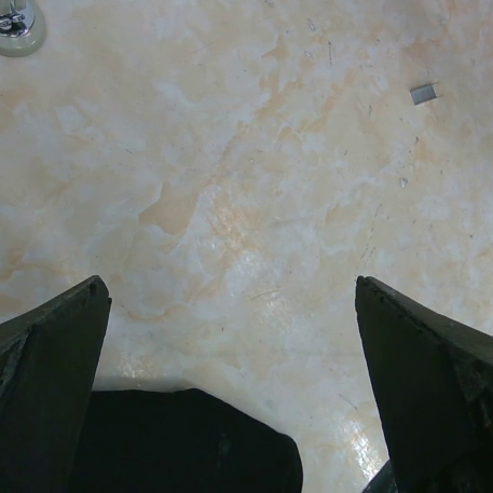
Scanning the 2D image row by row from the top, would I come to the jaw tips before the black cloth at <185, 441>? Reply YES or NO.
YES
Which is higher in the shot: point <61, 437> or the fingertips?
the fingertips
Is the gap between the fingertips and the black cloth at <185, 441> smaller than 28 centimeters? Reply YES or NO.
YES
